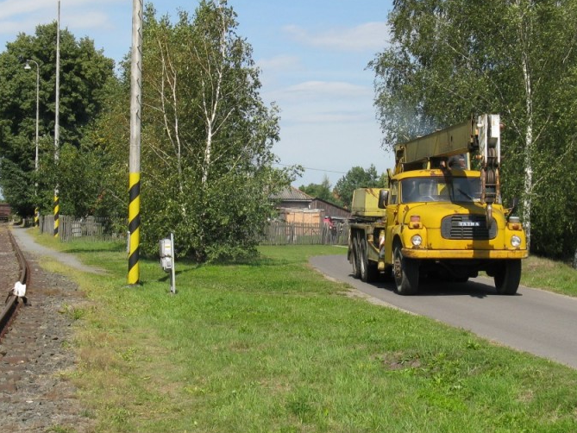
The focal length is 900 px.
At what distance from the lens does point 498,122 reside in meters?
16.3

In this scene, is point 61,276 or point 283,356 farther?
point 61,276

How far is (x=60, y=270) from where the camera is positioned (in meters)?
25.3

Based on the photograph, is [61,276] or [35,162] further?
[35,162]

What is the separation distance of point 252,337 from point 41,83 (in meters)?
63.4

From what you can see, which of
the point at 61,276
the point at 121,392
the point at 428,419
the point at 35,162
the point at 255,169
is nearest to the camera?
the point at 428,419

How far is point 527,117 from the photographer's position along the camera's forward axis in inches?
1155

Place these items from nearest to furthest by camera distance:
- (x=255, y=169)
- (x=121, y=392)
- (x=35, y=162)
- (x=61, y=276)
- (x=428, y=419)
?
(x=428, y=419) → (x=121, y=392) → (x=61, y=276) → (x=255, y=169) → (x=35, y=162)

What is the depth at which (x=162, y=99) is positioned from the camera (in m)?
27.9

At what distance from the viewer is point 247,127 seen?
29.3 m

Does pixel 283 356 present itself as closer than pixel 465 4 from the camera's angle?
Yes

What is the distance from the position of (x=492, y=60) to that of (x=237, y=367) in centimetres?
2414

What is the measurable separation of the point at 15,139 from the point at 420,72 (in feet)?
149

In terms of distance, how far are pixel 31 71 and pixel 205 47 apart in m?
48.4

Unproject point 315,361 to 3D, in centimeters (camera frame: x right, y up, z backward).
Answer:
(30, -162, -1003)

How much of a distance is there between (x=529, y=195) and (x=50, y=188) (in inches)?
1128

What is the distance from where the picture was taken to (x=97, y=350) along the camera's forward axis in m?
11.1

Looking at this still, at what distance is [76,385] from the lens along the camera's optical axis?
9.09 meters

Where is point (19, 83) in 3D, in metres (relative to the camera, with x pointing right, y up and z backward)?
(-21.38, 10.60, -71.76)

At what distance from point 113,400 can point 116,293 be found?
10.3 metres

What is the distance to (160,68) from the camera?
1122 inches

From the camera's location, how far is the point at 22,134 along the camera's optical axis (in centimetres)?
7217

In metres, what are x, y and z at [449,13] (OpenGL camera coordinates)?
(6.00, 7.56, -33.07)
